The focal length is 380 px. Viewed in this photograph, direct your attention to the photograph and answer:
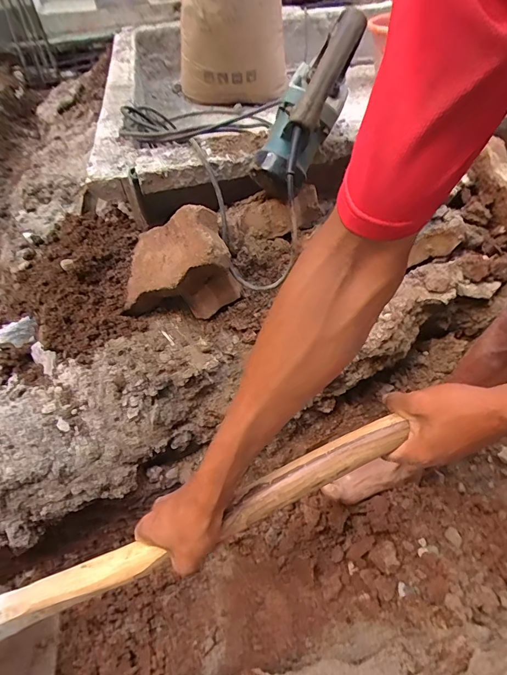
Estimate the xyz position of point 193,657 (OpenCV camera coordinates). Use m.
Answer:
(-0.097, 0.520, 0.621)

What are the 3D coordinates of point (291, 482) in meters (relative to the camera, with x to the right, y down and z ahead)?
(0.039, 0.147, 0.387)

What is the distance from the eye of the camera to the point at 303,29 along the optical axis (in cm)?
150.7

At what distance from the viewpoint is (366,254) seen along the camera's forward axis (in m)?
0.278

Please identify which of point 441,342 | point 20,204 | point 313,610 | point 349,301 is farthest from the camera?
point 20,204

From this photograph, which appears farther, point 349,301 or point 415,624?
point 415,624

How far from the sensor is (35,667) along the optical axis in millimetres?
554

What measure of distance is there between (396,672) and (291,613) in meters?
0.231

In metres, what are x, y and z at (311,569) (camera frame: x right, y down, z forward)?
(0.104, 0.414, 0.681)

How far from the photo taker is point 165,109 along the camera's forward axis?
135.4cm

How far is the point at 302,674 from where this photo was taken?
50.6 centimetres

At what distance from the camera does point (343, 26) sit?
522 millimetres

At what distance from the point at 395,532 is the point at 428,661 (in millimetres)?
192

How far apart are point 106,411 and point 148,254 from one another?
0.274 m

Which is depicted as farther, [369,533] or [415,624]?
[369,533]

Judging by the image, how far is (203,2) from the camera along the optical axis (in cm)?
113.1

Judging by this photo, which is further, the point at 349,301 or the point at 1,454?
the point at 1,454

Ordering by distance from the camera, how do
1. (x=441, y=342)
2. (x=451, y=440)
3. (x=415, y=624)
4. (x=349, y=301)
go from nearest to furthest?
(x=349, y=301) < (x=451, y=440) < (x=415, y=624) < (x=441, y=342)

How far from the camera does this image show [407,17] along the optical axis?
202 mm

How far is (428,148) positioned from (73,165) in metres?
1.383

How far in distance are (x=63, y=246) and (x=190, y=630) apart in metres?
0.721

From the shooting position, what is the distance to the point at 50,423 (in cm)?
63.0

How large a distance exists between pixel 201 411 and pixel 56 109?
73.84 inches
